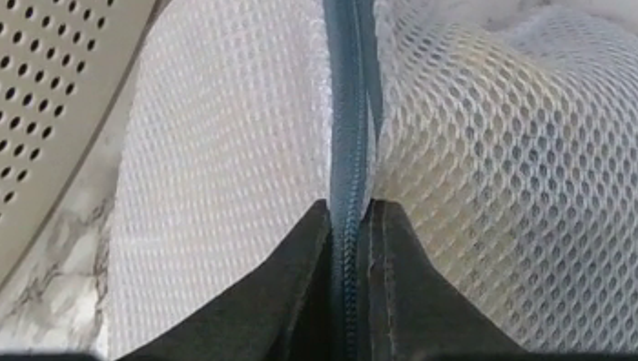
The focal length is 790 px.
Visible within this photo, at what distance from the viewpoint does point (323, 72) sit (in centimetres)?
15.8

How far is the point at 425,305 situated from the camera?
94 millimetres

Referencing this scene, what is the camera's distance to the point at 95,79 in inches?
13.89

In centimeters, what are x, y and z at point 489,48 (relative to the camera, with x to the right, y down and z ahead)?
(3.8, -3.0, 17.3)

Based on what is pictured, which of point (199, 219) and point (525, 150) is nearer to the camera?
point (525, 150)

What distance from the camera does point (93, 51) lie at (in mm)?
343

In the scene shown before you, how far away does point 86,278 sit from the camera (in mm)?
369

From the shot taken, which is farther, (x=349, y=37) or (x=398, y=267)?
(x=349, y=37)

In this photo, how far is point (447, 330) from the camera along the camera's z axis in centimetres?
8.5

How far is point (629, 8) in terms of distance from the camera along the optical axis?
306 millimetres

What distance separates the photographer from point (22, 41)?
0.996 ft

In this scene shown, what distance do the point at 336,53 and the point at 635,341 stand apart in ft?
0.331

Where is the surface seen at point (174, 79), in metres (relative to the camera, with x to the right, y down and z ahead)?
(-0.037, -0.027, 0.210)

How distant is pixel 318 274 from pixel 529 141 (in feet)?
0.256

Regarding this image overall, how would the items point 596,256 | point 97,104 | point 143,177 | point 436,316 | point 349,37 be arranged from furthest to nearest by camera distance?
1. point 97,104
2. point 143,177
3. point 596,256
4. point 349,37
5. point 436,316

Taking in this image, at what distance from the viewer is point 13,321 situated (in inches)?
14.86

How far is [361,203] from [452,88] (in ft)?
0.128

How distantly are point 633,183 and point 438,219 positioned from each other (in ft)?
0.179

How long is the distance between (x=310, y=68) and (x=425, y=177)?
0.033 m

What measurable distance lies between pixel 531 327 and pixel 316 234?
7.2 centimetres

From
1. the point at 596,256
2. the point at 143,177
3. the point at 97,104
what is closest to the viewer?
the point at 596,256

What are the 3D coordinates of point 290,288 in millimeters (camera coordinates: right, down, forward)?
(-3, 13, 100)
